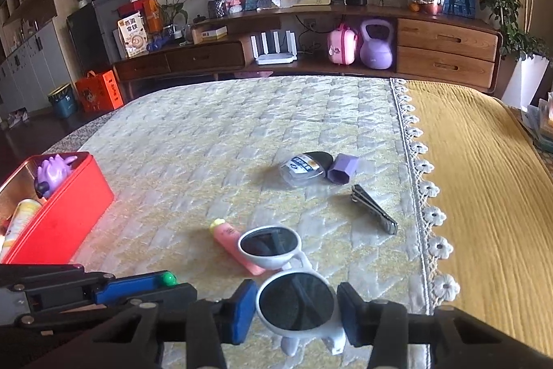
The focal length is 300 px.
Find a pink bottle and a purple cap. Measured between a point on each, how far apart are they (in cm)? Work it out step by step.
Pink bottle: pixel (224, 233), depth: about 23.4 cm
Purple cap: pixel (344, 165), depth: about 27.2 cm
Difference in the image plane: about 11.7 cm
Depth difference = 27.2 - 23.4 = 3.8 cm
Total distance = sqrt(difference in the image plane^2 + depth difference^2) = sqrt(11.7^2 + 3.8^2) = 12.3 cm
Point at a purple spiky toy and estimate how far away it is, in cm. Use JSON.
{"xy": [55, 169], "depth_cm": 24.3}
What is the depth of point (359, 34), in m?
1.33
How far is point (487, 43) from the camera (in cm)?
105.1
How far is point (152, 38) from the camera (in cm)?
178.6
